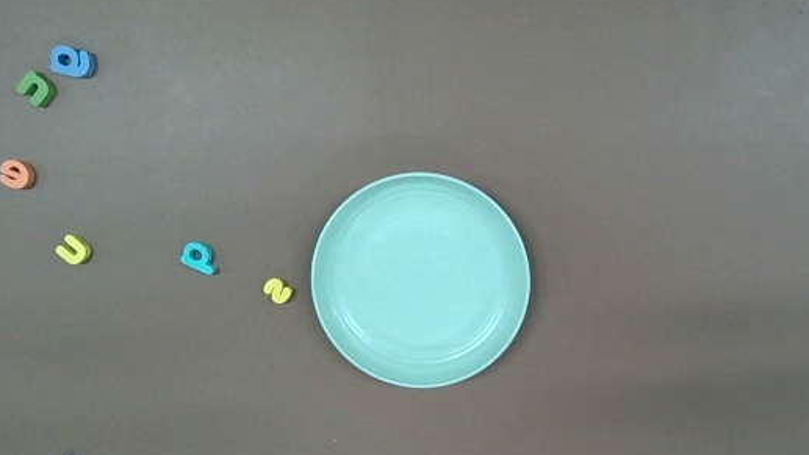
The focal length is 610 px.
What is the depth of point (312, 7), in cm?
52.3
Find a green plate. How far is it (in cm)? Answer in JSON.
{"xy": [421, 280], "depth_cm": 56.7}
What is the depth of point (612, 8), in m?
0.52
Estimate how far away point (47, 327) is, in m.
0.58
